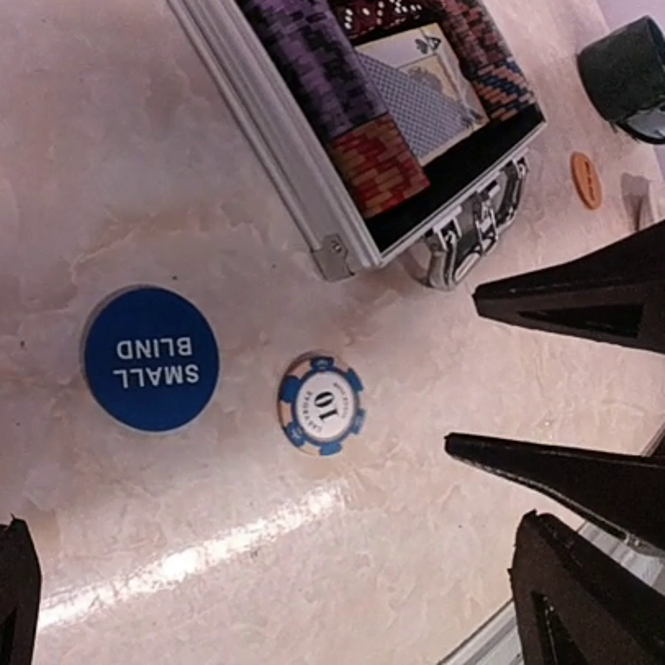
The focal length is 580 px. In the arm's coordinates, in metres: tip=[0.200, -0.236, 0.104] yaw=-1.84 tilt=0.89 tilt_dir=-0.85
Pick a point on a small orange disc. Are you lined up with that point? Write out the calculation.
Small orange disc: at (585, 174)
Going straight down, the gripper lands at: (102, 497)
Offset right in the image ≈ 0.381 m
Offset up in the image ≈ 0.206 m
Image right, in the arm's axes = (cos(yaw), sin(yaw)) = (cos(-1.84), sin(-1.84)) = (-0.266, -0.964)
Image up, in the arm's axes = (-sin(yaw), cos(yaw)) = (0.964, -0.266)
Move = offset right * image right + offset up * image up = 0.381 * (-0.266, -0.964) + 0.206 * (0.964, -0.266) = (0.097, -0.422) m
Goal = tip + move = (0.200, -0.236) + (0.097, -0.422) = (0.297, -0.658) m
Length of the move = sqrt(0.097^2 + (-0.422)^2) = 0.433 m
Lined up (within 0.02 m)? 0.433 >= 0.02, so no
